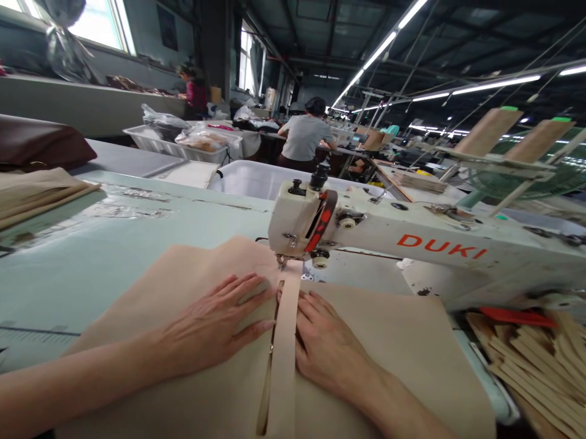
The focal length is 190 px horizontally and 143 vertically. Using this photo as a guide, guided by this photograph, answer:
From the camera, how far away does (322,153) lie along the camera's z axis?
2169 millimetres

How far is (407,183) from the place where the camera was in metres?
1.220

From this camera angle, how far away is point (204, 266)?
327 millimetres

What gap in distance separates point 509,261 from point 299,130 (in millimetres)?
1723

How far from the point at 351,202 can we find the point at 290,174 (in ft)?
3.446

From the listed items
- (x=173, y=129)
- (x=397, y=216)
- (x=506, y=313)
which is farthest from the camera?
(x=173, y=129)

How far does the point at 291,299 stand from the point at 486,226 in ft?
0.939

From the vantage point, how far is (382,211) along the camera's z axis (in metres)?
0.211

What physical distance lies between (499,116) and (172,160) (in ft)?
3.279

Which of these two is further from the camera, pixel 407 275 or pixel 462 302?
pixel 407 275

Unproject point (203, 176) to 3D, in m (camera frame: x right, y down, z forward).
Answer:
(-0.337, -0.219, 0.728)

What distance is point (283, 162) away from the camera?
1821 millimetres

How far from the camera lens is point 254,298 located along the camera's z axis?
0.274 metres

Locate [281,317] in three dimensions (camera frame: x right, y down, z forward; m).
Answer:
(-0.015, 0.177, 0.259)

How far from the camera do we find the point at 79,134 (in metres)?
0.575

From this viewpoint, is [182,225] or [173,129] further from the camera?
[173,129]

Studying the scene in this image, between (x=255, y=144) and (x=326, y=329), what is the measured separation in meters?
1.981

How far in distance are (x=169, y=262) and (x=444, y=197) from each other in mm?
1624

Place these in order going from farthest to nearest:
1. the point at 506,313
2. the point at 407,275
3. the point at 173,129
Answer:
1. the point at 173,129
2. the point at 407,275
3. the point at 506,313

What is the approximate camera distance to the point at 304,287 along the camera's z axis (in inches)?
12.88

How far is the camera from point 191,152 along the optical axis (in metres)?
1.313

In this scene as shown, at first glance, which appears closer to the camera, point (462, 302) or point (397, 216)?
point (397, 216)

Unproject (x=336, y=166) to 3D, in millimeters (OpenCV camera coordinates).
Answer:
(535, -860, 2287)
